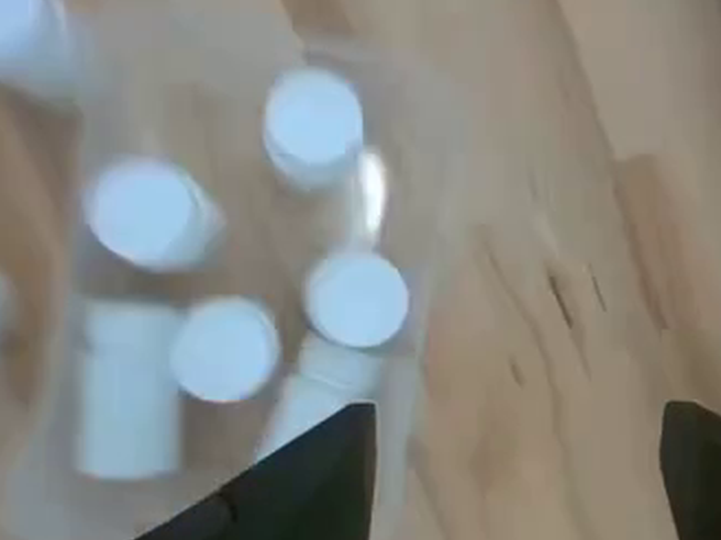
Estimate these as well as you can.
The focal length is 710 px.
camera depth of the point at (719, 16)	36.2 cm.
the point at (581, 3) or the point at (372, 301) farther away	The point at (581, 3).
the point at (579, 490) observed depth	35.4 cm.
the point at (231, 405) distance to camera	34.1 cm.
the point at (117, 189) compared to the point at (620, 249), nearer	The point at (117, 189).
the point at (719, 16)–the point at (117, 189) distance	31.0 cm.
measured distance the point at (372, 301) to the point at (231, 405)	10.7 cm.
